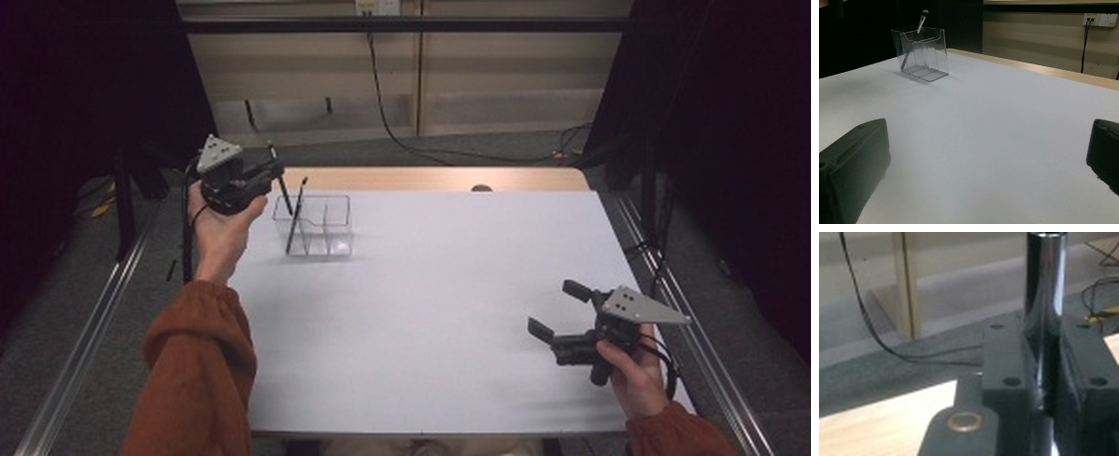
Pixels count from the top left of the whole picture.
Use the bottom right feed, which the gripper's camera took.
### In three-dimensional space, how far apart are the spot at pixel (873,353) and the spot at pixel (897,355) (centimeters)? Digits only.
9

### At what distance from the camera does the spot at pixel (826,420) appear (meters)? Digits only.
0.41

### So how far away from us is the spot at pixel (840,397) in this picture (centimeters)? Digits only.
144

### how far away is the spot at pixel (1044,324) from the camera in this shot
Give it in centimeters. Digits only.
9

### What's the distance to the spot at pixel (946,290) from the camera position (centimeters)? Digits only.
197

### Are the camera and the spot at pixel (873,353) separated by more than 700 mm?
yes

